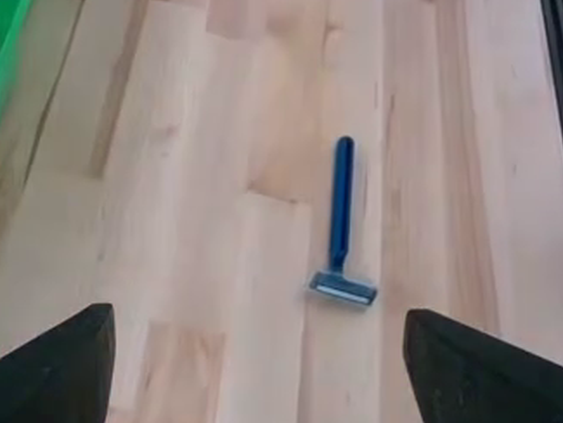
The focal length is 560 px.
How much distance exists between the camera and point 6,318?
0.921ft

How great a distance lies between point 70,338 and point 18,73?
315 millimetres

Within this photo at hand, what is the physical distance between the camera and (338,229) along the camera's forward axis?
352mm

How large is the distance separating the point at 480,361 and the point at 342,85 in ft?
1.125

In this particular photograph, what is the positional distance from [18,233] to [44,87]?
10.2 centimetres

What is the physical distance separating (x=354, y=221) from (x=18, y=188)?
0.206 m

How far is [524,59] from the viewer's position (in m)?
0.469

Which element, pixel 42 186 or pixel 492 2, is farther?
pixel 492 2

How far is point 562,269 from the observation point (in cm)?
38.8

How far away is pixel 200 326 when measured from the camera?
307 millimetres

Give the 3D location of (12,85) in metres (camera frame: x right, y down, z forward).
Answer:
(-0.171, -0.080, 0.342)

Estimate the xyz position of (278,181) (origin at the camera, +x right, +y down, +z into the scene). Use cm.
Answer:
(-0.3, -1.9, 36.2)

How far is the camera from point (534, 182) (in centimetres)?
41.5

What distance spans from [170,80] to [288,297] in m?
0.165

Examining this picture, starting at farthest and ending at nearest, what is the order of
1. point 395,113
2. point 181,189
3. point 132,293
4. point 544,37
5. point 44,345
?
point 544,37 > point 395,113 > point 181,189 > point 132,293 > point 44,345

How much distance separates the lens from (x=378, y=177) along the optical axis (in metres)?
0.382

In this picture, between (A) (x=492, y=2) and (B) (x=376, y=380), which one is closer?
(B) (x=376, y=380)

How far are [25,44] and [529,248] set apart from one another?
14.15 inches

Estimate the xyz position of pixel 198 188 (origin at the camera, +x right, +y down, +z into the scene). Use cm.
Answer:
(-5.2, -1.4, 34.5)

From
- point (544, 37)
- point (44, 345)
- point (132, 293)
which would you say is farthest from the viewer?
point (544, 37)

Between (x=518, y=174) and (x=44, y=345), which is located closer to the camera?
(x=44, y=345)

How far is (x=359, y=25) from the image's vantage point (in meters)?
0.441

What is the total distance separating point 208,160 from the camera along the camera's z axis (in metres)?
0.355
